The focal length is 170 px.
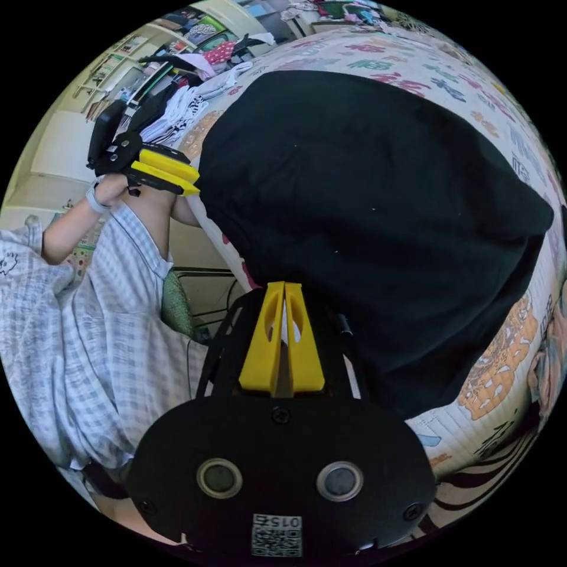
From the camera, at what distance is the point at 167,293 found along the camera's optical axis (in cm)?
27.2

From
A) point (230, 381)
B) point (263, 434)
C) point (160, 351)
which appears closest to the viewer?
point (263, 434)

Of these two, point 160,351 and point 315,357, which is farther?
point 160,351

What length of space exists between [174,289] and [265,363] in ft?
0.944

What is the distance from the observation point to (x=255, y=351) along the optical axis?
7.1cm

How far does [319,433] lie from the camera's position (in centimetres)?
3.9

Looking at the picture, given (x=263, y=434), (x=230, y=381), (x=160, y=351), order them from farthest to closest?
(x=160, y=351)
(x=230, y=381)
(x=263, y=434)

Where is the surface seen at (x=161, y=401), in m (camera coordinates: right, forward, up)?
(-0.148, 0.138, -0.135)

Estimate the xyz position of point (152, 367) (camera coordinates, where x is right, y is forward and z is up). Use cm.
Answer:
(-17.1, 15.8, -10.1)

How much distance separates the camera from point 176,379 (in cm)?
16.9

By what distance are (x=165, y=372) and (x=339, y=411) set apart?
0.223 m

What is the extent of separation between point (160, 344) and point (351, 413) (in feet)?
0.818

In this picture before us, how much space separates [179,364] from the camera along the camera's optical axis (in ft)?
0.615

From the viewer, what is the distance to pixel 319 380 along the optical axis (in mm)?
59

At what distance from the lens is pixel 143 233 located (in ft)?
0.831

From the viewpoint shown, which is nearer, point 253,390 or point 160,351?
point 253,390

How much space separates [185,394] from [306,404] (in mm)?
197

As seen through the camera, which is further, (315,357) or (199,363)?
(199,363)

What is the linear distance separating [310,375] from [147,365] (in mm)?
218

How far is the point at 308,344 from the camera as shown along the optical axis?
7.4 centimetres

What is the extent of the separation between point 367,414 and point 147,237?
40.2 cm

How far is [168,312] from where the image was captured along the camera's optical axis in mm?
264

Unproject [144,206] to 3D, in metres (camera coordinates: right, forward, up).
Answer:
(-0.315, 0.266, 0.185)
